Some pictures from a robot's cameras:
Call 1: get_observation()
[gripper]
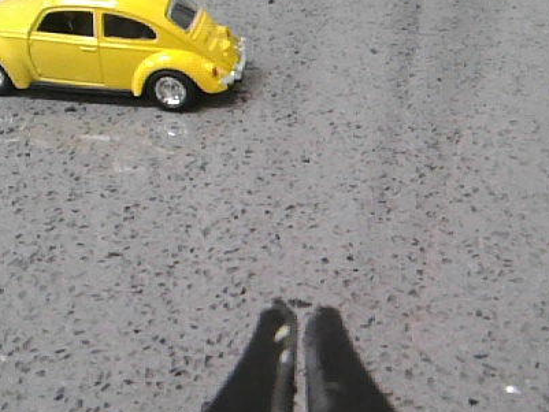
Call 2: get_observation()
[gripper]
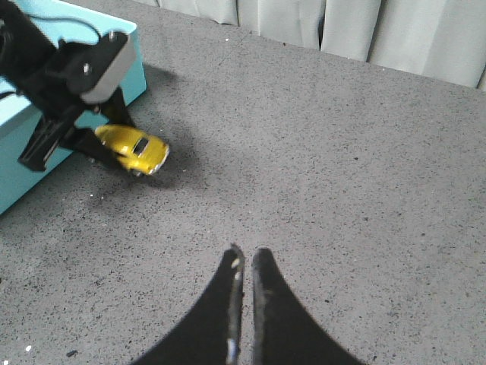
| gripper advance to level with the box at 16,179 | 309 millimetres. |
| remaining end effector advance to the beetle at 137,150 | 301 millimetres. |
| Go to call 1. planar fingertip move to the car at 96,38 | 73 millimetres to the left, 30 millimetres up. |
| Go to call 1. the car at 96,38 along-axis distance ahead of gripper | 152 millimetres. |
